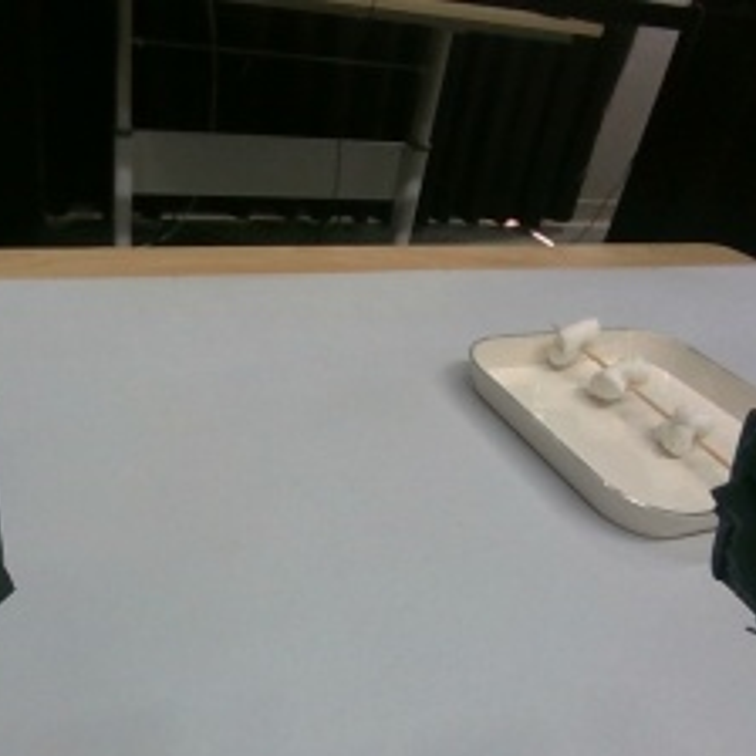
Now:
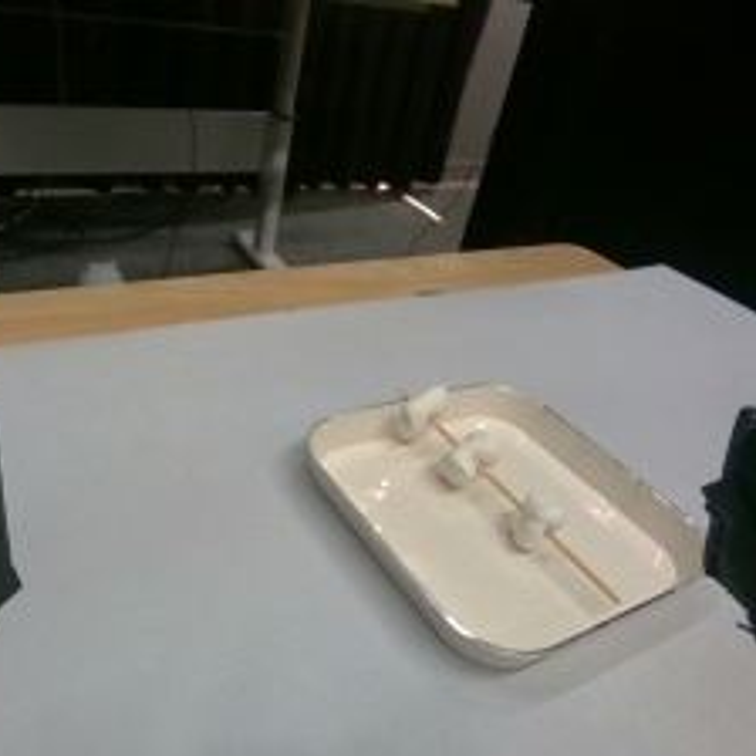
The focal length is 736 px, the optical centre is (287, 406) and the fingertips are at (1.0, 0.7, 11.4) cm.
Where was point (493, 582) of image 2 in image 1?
[644, 472]
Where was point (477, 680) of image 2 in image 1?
[630, 542]
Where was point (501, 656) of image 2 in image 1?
[656, 518]
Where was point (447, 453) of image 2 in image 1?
[598, 373]
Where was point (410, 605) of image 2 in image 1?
[565, 485]
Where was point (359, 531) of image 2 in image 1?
[518, 426]
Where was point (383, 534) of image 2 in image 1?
[543, 422]
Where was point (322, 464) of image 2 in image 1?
[485, 370]
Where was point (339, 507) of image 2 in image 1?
[498, 408]
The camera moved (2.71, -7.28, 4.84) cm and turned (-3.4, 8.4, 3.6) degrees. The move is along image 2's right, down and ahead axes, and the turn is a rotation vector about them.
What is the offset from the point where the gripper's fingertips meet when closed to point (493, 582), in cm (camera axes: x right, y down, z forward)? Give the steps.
Same point in image 1: (644, 472)
Lens distortion: small
Corrected for the turn = (644, 472) rotated by (3.4, -8.4, -3.6) degrees = (520, 408)
Shift in y = 408 - 582 = -174 px
Pixels from centre = 408 - 406 = 2 px
Depth = (focal length * move down - pixels from centre * move ahead) / shift = (736 * (-7.28) - 2 * 4.84) / (-174) = (-5358.08 - 9.68) / (-174) = -5367.76 / (-174) = 30.8 cm
Right of the camera = (x - centre x) * depth / focal length = (493 - 287) * 30.8 / 736 = 8.6 cm
Down from the camera = (y - centre y) * depth / focal length = (582 - 406) * 30.8 / 736 = 7.4 cm
Offset = (right, down, depth) - fingertips = (8.6, 7.4, 30.8) - (1.0, 0.7, 11.4) = (7.6, 6.7, 19.4) cm
Would closing now pinch that exact spot? no
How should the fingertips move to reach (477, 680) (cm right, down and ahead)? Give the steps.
Same point in image 1: (630, 542)
Lens distortion: small
Corrected for the turn = (630, 542) rotated by (3.4, -8.4, -3.6) degrees = (510, 474)
Shift in y = 474 - 680 = -206 px
Pixels from centre = 474 - 406 = 68 px
Depth = (focal length * move down - pixels from centre * move ahead) / shift = (736 * (-7.28) - 68 * 4.84) / (-206) = (-5358.08 - 329.12) / (-206) = -5687.2 / (-206) = 27.6 cm
Right of the camera = (x - centre x) * depth / focal length = (477 - 287) * 27.6 / 736 = 7.1 cm
Down from the camera = (y - centre y) * depth / focal length = (680 - 406) * 27.6 / 736 = 10.3 cm
Offset = (right, down, depth) - fingertips = (7.1, 10.3, 27.6) - (1.0, 0.7, 11.4) = (6.1, 9.6, 16.2) cm
Would closing now pinch that exact spot? no
